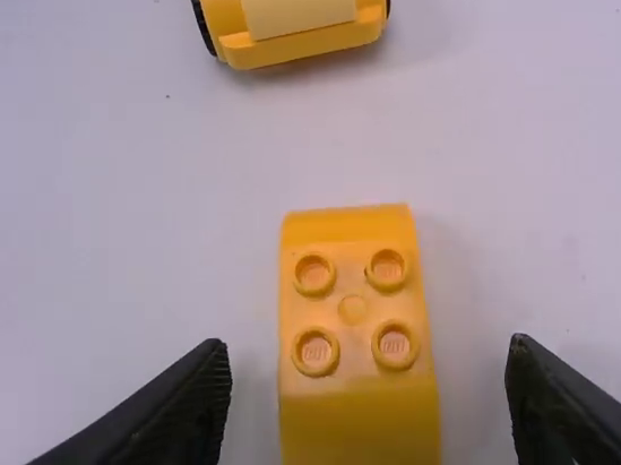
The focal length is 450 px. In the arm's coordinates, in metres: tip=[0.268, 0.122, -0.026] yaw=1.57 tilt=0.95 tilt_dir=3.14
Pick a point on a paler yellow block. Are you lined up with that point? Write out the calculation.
Paler yellow block: at (358, 386)
Going straight down, the gripper lands at: (366, 361)
Gap right in the image ~ -0.001 m
Gap up in the image ~ -0.006 m
Image right, in the arm's axes = (cos(yaw), sin(yaw)) = (cos(1.57), sin(1.57)) = (0.001, 1.000)
Image up, in the arm's axes = (-sin(yaw), cos(yaw)) = (-1.000, 0.001)
Move = gap right * image right + gap up * image up = -0.001 * (0.001, 1.000) + (-0.006) * (-1.000, 0.001) = (0.006, -0.001) m
Goal = tip + move = (0.268, 0.122) + (0.006, -0.001) = (0.274, 0.121) m
Length of the move = sqrt(0.006**2 + (-0.001)**2) = 0.006 m
Lined up (within 0.02 m)? 0.006 < 0.02, so yes
